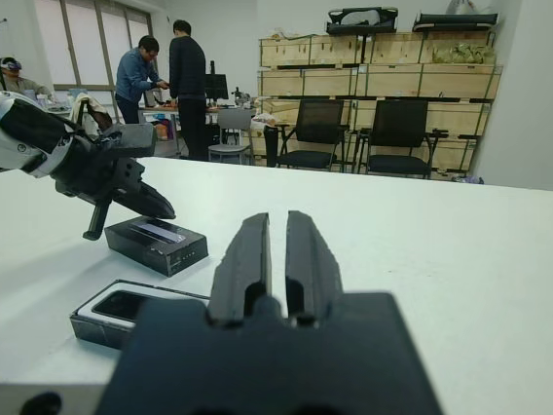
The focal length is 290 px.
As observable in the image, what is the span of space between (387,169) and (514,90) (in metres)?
0.967

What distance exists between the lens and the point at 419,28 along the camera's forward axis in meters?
2.370

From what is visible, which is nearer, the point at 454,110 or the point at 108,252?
the point at 108,252

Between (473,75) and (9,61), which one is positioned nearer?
(473,75)

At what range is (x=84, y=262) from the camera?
322 millimetres

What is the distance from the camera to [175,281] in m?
0.294

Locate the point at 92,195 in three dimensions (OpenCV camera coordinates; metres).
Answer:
(-0.203, -0.013, 0.320)

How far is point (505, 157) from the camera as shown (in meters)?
2.070

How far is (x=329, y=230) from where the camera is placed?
16.06 inches

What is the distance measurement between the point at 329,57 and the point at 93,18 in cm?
370.8

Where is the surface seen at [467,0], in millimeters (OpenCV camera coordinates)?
(1518, -1640, 2372)

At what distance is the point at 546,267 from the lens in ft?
1.049

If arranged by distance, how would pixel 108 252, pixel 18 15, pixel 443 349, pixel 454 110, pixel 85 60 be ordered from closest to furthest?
1. pixel 443 349
2. pixel 108 252
3. pixel 454 110
4. pixel 18 15
5. pixel 85 60

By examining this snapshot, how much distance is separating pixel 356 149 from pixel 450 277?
7.922 feet

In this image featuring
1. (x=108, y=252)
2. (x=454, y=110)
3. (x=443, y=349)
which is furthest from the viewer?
(x=454, y=110)

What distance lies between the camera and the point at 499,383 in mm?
186

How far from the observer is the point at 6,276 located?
0.292 meters

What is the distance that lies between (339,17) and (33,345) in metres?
2.993

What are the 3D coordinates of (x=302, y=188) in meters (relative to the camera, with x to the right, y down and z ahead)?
(0.052, -0.038, 0.589)

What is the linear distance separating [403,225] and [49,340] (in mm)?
427

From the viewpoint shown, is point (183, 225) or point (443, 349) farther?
point (183, 225)

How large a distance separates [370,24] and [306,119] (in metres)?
0.878

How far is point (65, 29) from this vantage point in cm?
392.4
